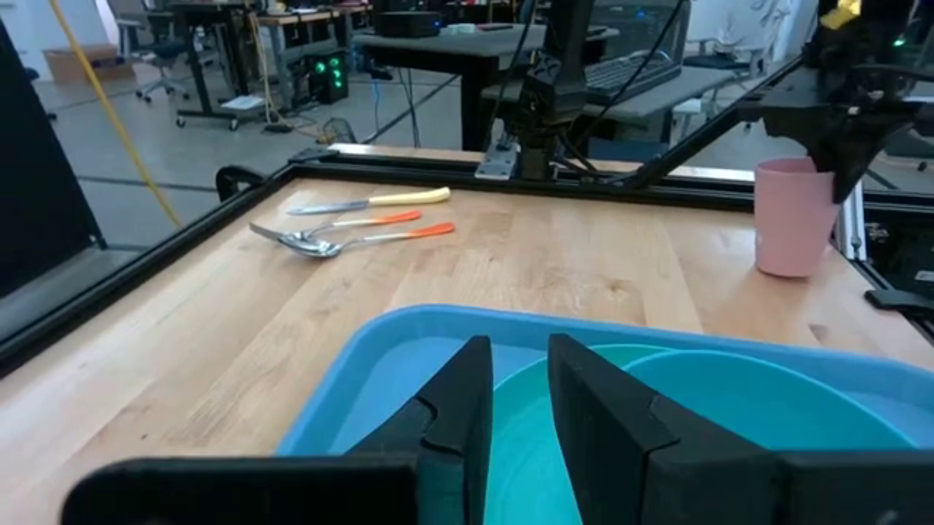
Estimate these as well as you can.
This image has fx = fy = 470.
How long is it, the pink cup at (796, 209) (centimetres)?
11.6 centimetres.
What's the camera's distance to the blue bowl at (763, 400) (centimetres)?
24.8 centimetres.
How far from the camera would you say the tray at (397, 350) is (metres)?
0.377 metres.
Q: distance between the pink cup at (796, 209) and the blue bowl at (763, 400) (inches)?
10.6 inches.
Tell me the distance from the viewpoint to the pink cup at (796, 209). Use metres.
0.436 metres.
